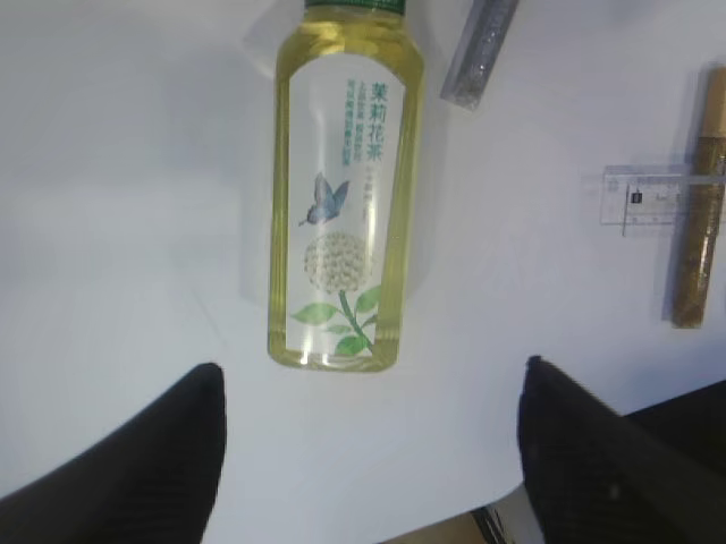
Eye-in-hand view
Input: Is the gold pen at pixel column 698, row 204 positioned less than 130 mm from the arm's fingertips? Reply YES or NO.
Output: NO
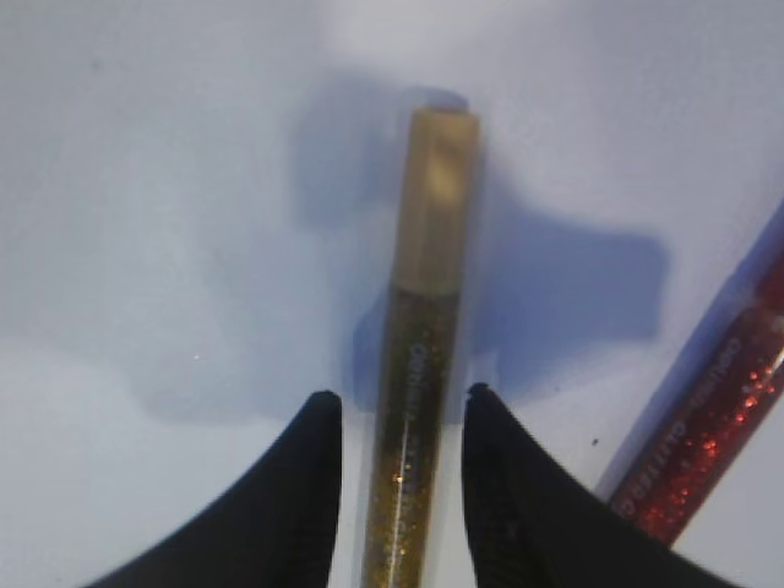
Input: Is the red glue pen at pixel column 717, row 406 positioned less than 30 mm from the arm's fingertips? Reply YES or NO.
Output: NO
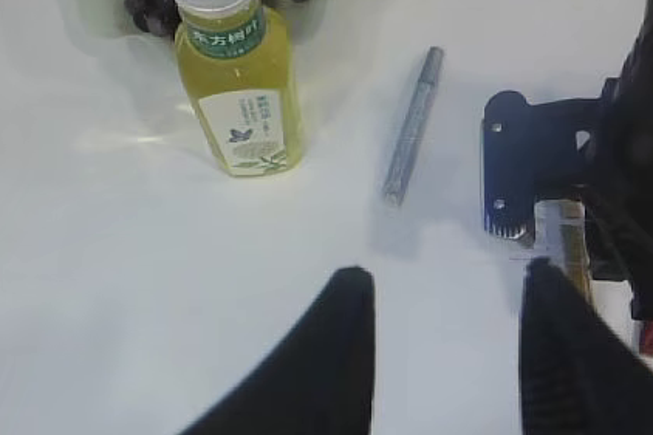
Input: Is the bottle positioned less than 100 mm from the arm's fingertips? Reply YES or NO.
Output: NO
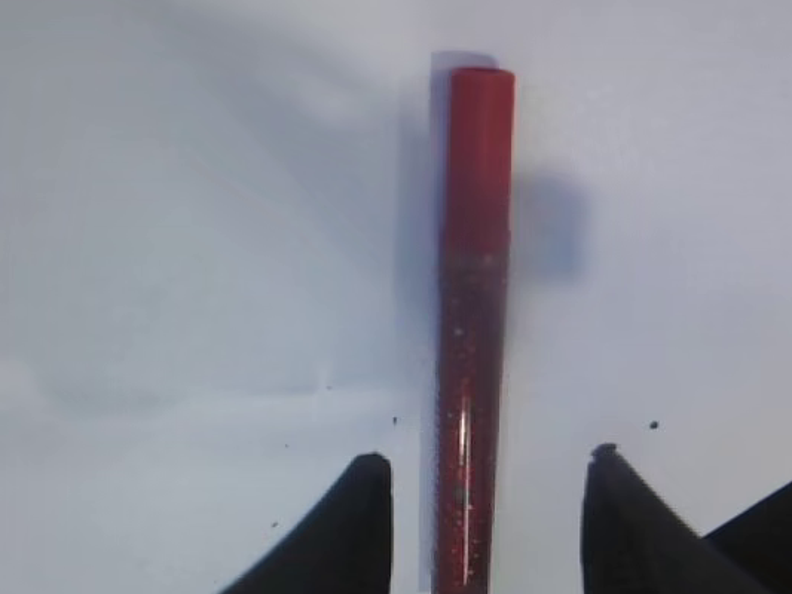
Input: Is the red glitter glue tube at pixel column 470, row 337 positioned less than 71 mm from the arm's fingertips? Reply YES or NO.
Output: YES
